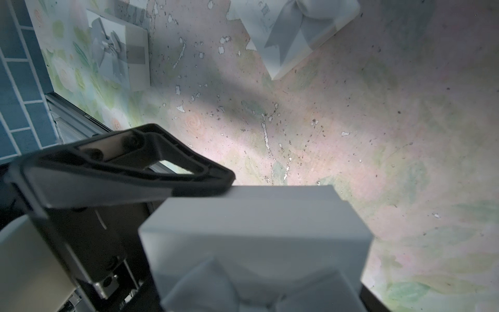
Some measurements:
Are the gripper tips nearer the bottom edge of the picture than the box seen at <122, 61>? Yes
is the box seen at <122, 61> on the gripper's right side No
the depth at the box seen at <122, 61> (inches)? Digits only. 9
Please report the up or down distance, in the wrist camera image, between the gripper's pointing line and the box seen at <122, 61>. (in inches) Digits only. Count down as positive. -4
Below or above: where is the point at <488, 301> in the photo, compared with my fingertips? Below
